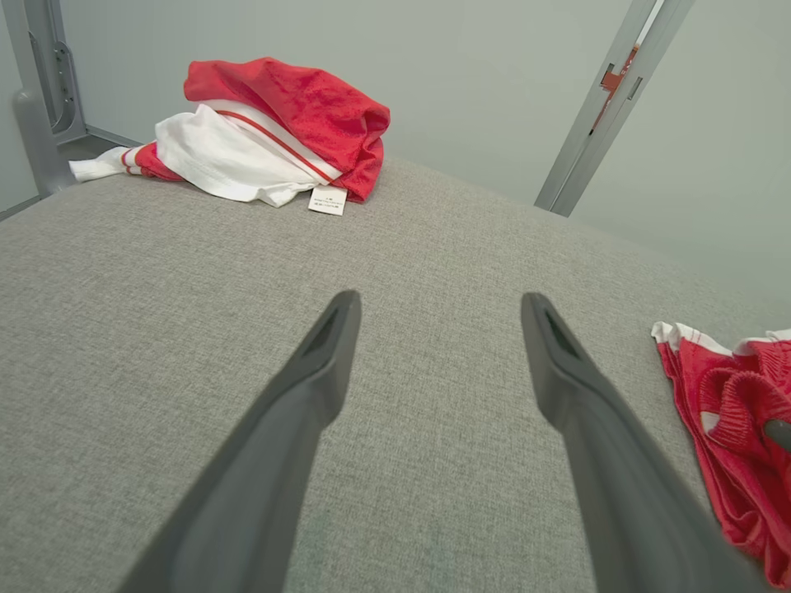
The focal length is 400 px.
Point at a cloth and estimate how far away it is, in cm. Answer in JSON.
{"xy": [280, 133], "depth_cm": 30.7}
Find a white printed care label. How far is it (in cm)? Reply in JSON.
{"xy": [327, 196], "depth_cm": 31.5}
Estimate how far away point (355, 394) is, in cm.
19.8
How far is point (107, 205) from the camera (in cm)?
26.5
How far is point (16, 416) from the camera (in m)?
0.154
